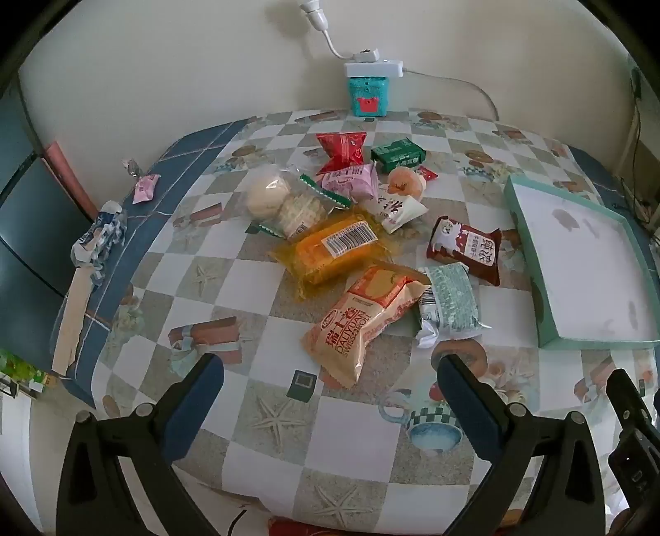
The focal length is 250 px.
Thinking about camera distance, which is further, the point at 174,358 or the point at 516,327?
the point at 174,358

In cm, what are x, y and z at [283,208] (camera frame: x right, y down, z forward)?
(-4.8, -7.9, 25.6)

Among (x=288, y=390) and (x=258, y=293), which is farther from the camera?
(x=258, y=293)

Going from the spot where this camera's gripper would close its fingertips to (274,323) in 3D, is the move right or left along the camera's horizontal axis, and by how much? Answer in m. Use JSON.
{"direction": "left", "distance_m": 0.051}

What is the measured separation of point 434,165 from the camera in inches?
12.88

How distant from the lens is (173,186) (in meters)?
0.418

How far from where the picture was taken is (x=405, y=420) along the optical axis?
0.558 ft

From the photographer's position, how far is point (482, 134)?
37.5 centimetres

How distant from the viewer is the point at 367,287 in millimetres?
199

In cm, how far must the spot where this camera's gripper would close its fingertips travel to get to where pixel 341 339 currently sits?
4.9

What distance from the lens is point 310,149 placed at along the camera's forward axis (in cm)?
39.3

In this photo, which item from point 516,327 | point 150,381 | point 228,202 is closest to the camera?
point 516,327

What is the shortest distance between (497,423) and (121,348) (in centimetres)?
37.3

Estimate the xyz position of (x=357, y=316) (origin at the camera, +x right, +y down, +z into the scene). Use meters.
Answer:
(0.020, 0.024, 0.182)

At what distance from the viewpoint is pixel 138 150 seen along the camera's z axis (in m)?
0.649

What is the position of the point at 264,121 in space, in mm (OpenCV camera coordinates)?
(-155, -391, 504)

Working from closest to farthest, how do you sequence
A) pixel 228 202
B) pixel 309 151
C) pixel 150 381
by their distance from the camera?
pixel 150 381
pixel 228 202
pixel 309 151

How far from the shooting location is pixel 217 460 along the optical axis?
16.6 centimetres

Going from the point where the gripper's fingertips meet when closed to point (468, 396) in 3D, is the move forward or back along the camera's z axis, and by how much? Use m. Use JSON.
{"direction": "back", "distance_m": 0.060}

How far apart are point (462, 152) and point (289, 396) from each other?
43.1cm

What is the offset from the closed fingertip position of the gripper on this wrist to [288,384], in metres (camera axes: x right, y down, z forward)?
(-0.034, 0.050, 0.069)

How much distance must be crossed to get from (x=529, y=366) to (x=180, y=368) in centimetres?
34.2

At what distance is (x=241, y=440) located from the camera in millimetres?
176

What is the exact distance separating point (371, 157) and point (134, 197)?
0.465m

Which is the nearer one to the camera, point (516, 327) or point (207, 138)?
point (516, 327)

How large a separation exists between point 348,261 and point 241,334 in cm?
12.3

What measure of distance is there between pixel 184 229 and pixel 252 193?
139 millimetres
